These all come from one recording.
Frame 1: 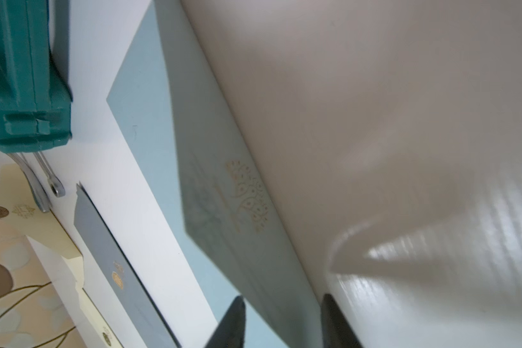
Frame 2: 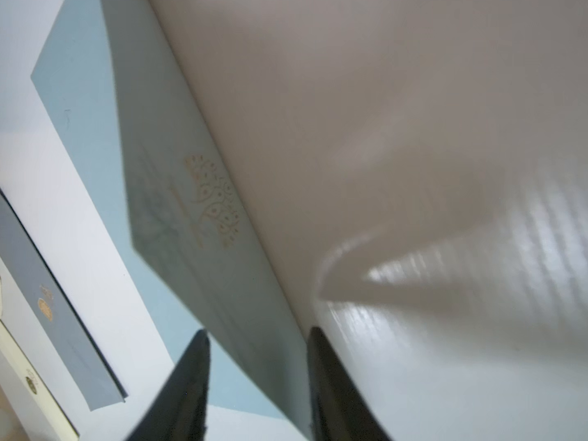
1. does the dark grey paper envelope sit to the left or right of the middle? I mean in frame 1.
left
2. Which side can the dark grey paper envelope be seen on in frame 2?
left
